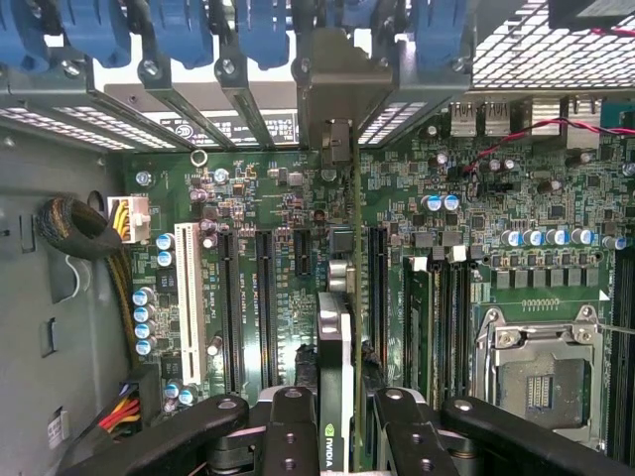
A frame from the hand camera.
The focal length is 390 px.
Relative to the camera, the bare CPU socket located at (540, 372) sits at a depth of 225 millimeters.
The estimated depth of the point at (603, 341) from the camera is 226 millimeters.
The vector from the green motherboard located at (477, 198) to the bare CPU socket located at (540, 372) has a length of 108 millimeters.
